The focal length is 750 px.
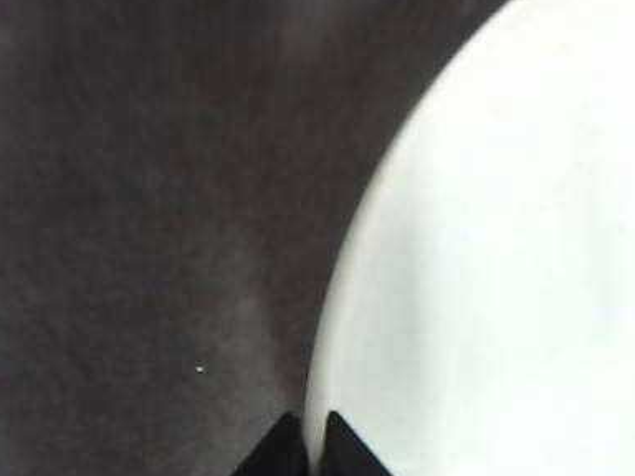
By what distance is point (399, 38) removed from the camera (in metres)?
0.208

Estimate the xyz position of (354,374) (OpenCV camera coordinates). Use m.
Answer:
(0.007, 0.024, 0.133)

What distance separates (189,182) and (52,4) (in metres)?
0.056

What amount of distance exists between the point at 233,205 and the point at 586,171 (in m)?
0.086

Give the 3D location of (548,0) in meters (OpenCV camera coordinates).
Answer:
(0.045, -0.046, 0.148)

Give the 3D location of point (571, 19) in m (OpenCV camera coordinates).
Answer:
(0.051, -0.044, 0.153)

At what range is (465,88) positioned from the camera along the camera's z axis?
0.474 ft

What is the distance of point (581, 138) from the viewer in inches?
6.39

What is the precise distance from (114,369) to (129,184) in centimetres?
4.7

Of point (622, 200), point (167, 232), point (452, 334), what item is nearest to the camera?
point (452, 334)

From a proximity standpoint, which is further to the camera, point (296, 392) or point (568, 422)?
point (296, 392)

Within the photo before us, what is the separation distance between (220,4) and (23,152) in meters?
0.063

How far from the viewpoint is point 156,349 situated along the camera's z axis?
19.0 cm

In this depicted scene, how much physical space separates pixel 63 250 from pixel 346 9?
98mm

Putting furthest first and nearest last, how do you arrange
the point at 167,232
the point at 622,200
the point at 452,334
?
the point at 167,232, the point at 622,200, the point at 452,334

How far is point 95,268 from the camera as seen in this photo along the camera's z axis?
18.8 centimetres

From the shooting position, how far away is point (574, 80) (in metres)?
0.159

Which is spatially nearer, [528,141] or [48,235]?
[528,141]

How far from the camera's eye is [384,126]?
20.6cm

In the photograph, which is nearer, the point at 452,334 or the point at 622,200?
the point at 452,334

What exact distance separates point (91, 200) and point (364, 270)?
8.7 cm

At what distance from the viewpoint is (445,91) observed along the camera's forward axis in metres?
0.143

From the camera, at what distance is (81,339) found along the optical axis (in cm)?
18.6
